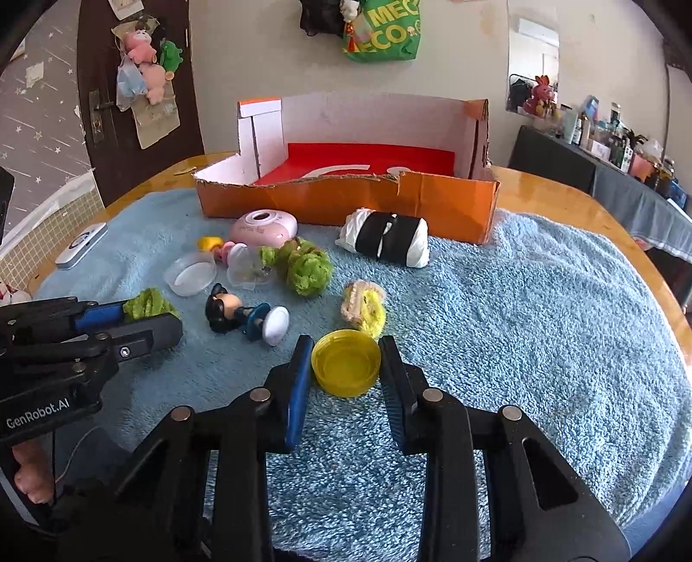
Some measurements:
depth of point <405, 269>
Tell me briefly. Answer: Approximately 7.0 inches.
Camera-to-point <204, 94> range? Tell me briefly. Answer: Its depth is about 46.9 inches.
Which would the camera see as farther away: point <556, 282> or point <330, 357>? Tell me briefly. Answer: That's point <556, 282>.
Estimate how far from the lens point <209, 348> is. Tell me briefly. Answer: Roughly 5.2 inches from the viewpoint.
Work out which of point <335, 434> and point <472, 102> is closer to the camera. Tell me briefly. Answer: Point <335, 434> is in front.
